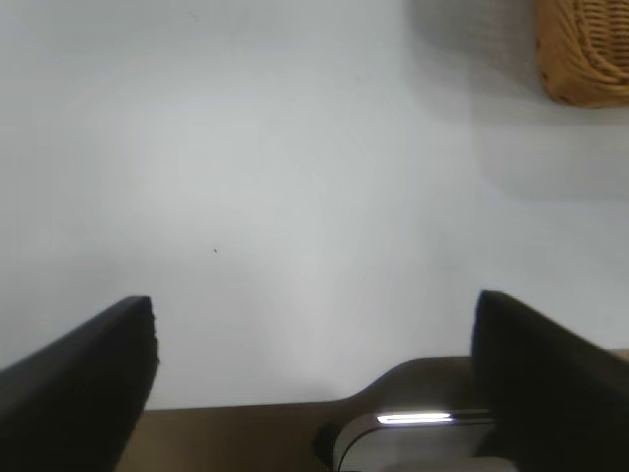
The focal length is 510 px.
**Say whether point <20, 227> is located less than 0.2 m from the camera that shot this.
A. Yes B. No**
B. No

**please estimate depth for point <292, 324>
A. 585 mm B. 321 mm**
B. 321 mm

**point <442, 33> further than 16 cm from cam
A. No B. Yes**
B. Yes

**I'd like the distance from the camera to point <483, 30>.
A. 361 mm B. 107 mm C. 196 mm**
A. 361 mm

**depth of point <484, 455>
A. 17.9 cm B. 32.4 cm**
B. 32.4 cm

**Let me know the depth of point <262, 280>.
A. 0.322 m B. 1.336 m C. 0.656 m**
A. 0.322 m

